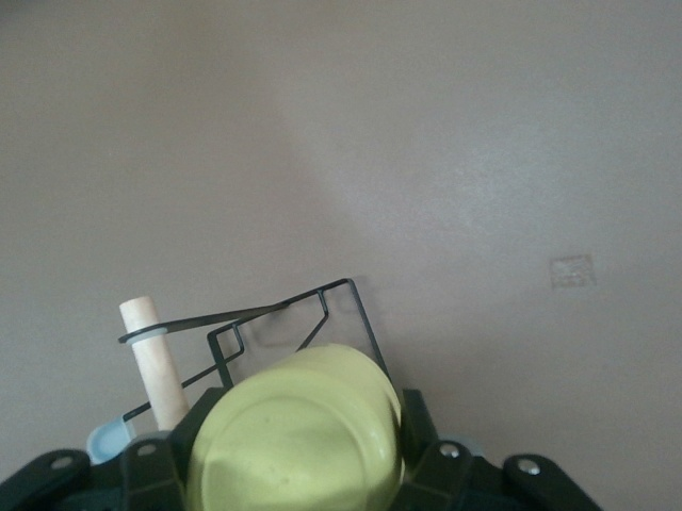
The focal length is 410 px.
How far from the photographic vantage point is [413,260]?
0.325 metres

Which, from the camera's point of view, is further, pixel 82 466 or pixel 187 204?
pixel 187 204

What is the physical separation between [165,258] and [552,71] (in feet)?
1.160

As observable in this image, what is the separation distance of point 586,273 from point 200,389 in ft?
1.060

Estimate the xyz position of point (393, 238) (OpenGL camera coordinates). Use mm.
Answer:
(40, 14, -329)

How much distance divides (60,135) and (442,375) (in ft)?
1.375

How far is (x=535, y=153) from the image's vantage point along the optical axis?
31.0 cm

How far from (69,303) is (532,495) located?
0.423 m

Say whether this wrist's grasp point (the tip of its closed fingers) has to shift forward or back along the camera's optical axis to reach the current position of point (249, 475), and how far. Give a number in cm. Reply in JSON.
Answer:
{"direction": "back", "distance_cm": 4.9}

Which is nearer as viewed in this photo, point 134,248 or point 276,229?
point 276,229

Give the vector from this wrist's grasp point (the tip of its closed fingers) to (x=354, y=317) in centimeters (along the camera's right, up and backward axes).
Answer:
(1.9, 1.1, -16.8)

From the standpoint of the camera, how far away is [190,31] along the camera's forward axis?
0.375 meters

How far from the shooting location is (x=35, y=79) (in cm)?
40.8

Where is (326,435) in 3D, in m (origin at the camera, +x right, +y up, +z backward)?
(-0.005, -0.051, -0.116)

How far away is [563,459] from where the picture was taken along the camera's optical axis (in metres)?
0.295

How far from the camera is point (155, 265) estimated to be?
0.372 meters

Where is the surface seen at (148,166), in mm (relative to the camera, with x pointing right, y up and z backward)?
(-180, 83, -378)

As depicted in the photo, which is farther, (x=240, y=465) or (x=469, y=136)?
(x=469, y=136)

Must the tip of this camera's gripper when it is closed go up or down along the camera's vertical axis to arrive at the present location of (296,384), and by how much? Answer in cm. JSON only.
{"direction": "up", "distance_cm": 2.2}

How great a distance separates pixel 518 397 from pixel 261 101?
31.7cm

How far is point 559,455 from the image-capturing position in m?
0.296

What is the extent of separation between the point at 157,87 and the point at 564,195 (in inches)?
14.27

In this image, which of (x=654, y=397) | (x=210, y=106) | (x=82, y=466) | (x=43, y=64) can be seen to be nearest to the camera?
(x=82, y=466)

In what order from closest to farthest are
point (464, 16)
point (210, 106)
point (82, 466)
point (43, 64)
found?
point (82, 466) < point (464, 16) < point (210, 106) < point (43, 64)

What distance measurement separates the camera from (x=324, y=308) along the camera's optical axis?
13.15 inches

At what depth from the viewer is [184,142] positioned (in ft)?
1.217

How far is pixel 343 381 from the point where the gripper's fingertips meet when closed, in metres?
0.044
